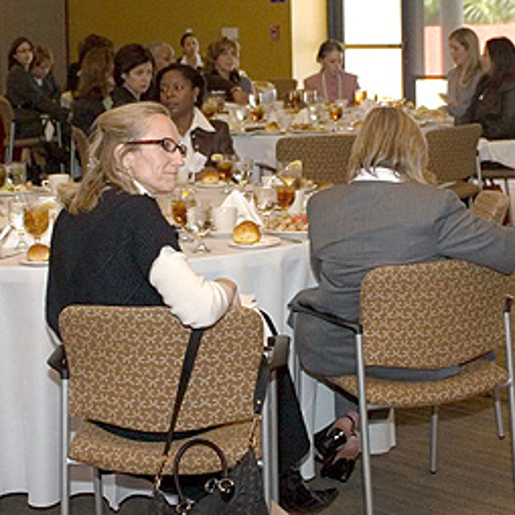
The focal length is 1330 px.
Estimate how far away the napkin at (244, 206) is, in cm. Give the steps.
Endpoints: (230, 192), (261, 226)
Actual size ≈ 17.1 cm
Size in pixels = √((261 - 230)² + (226 - 192)²) = 46 px
Distance = focal length · actual size / size in pixels = 1330 · 17.1 / 46 = 494.4 cm
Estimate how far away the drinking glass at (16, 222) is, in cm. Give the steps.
Endpoints: (21, 198), (14, 249)
Actual size ≈ 19.1 cm
Size in pixels = √((21 - 14)² + (249 - 198)²) = 51 px
Distance = focal length · actual size / size in pixels = 1330 · 19.1 / 51 = 498.1 cm
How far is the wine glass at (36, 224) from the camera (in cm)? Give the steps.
Endpoints: (36, 203), (36, 241)
Actual size ≈ 13.0 cm
Size in pixels = 241 - 203 = 38 px
Distance = focal length · actual size / size in pixels = 1330 · 13.0 / 38 = 455.0 cm
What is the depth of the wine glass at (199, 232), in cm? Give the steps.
Endpoints: (197, 204), (200, 254)
Actual size ≈ 18.0 cm
Size in pixels = √((200 - 197)² + (254 - 204)²) = 50 px
Distance = focal length · actual size / size in pixels = 1330 · 18.0 / 50 = 478.8 cm
